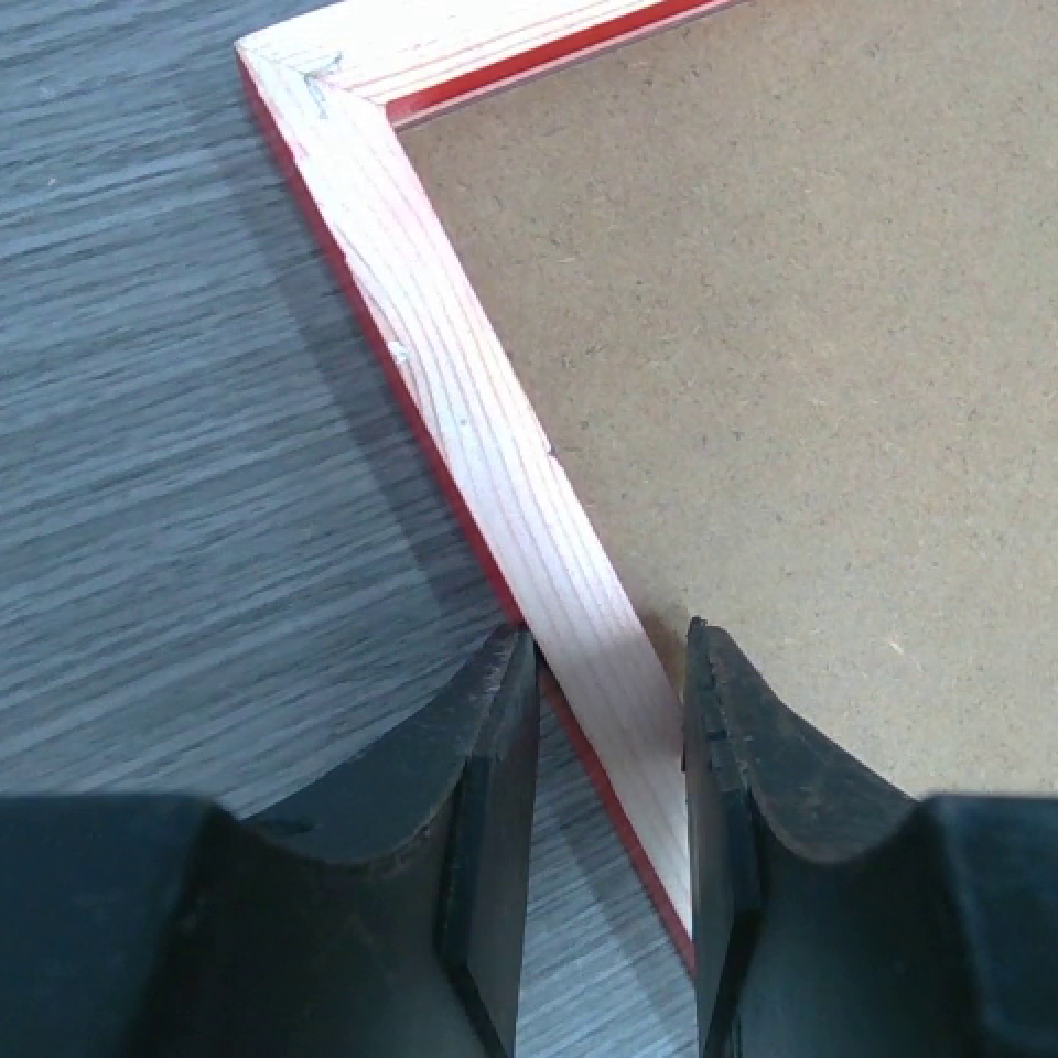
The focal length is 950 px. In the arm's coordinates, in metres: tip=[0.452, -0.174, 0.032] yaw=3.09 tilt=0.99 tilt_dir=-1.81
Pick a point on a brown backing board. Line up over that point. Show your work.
Brown backing board: at (1021, 307)
Going straight down, the gripper lands at: (604, 650)
Gap right in the image ~ 0.079 m
Gap up in the image ~ 0.062 m
Image right, in the arm's axes = (cos(yaw), sin(yaw)) = (cos(3.09), sin(3.09)) = (-0.999, 0.052)
Image up, in the arm's axes = (-sin(yaw), cos(yaw)) = (-0.052, -0.999)
Move = gap right * image right + gap up * image up = 0.079 * (-0.999, 0.052) + 0.062 * (-0.052, -0.999) = (-0.082, -0.058) m
Goal = tip + move = (0.452, -0.174) + (-0.082, -0.058) = (0.370, -0.232) m
Distance to move = sqrt((-0.082)**2 + (-0.058)**2) = 0.100 m
Lined up already (within 0.02 m)? 0.100 >= 0.02, so no
